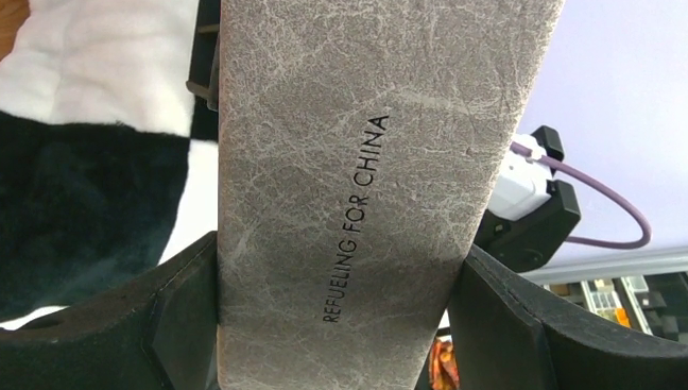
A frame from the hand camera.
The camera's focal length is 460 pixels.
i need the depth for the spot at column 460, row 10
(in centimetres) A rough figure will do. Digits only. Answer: 9
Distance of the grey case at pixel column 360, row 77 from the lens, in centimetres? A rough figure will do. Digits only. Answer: 10
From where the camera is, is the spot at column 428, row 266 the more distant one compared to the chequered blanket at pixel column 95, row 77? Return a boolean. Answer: false
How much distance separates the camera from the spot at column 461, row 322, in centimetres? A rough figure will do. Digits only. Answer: 13
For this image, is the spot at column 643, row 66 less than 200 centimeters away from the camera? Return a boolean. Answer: true
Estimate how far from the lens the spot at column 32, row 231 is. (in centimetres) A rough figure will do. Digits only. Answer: 30
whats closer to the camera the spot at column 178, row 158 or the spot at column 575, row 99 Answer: spot at column 178, row 158
